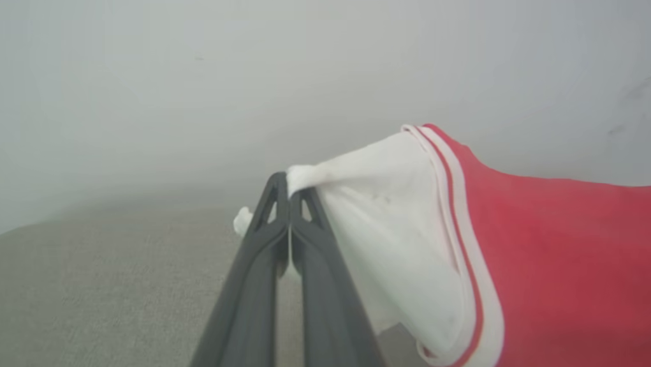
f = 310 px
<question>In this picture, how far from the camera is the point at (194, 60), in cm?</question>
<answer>44.1cm</answer>
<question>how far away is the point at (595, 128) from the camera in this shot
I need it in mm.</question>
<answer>631mm</answer>
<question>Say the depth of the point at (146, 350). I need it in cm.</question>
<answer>26.8cm</answer>
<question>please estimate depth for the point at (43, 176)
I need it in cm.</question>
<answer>53.4cm</answer>
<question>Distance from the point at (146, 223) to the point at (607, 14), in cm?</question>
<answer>75.1cm</answer>
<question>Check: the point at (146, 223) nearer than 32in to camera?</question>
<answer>yes</answer>
